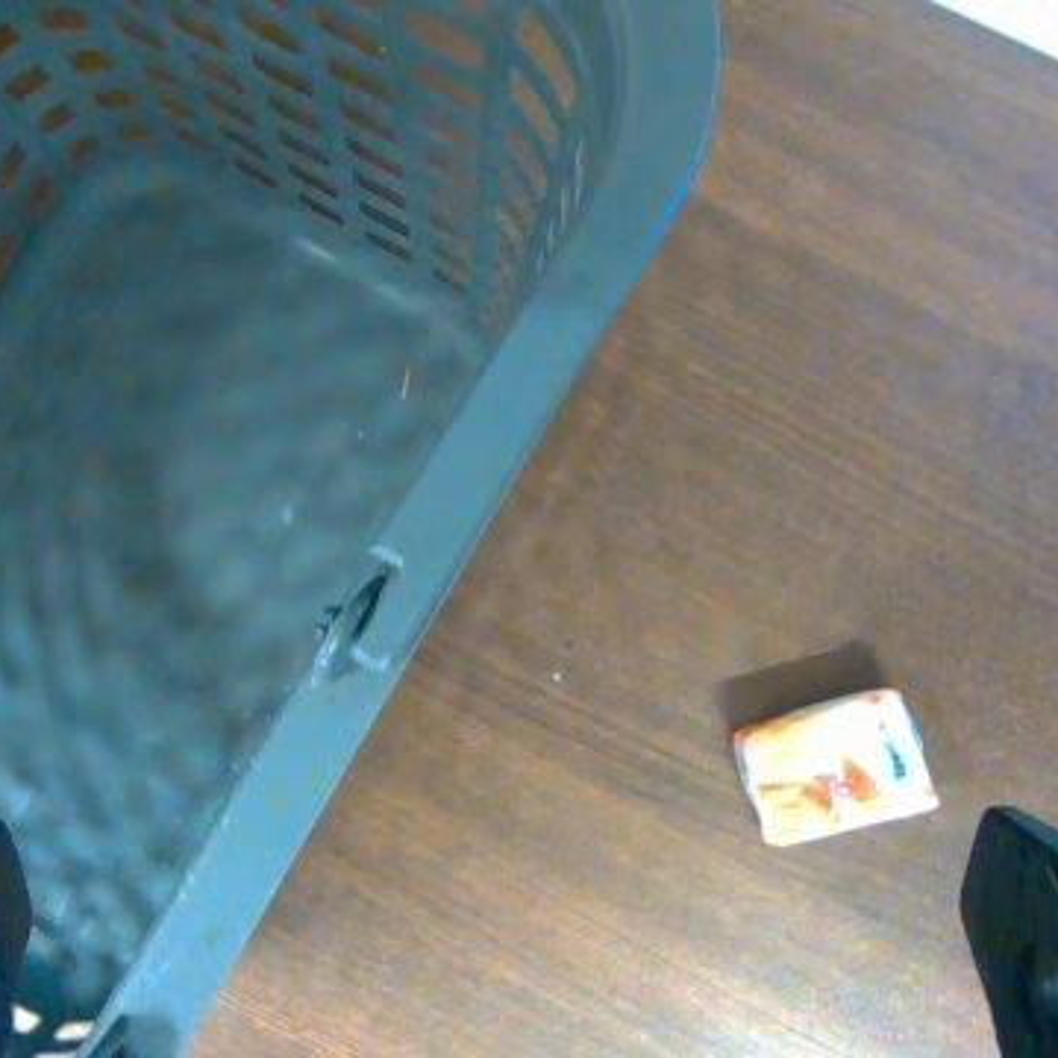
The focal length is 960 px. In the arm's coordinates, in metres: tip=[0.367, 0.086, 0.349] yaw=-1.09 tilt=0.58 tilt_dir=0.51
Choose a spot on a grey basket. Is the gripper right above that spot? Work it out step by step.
Grey basket: pixel (24, 589)
Spot straight below the gripper: (513, 700)
Error right in the image ≈ -0.225 m
Error up in the image ≈ 0.049 m
Image right, in the arm's axes = (cos(yaw), sin(yaw)) = (cos(-1.09), sin(-1.09)) = (0.462, -0.887)
Image up, in the arm's axes = (-sin(yaw), cos(yaw)) = (0.887, 0.462)
Move = error right × image right + error up × image up = -0.225 × (0.462, -0.887) + 0.049 × (0.887, 0.462) = (-0.060, 0.222) m
New position = tip + move = (0.367, 0.086) + (-0.060, 0.222) = (0.307, 0.308) m
Length of the move = √((-0.060)² + 0.222²) = 0.230 m
Lined up (within 0.02 m)? 0.230 ≥ 0.02, so no
